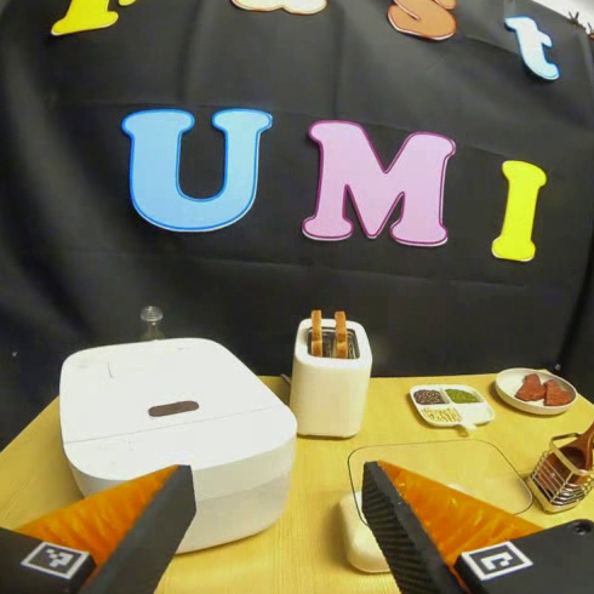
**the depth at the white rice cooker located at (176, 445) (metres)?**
around 0.296 metres

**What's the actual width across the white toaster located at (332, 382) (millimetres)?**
around 122 millimetres

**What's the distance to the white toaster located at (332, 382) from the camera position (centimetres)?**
around 56.8 centimetres

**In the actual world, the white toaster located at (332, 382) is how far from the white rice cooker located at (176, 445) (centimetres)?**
around 32.1 centimetres

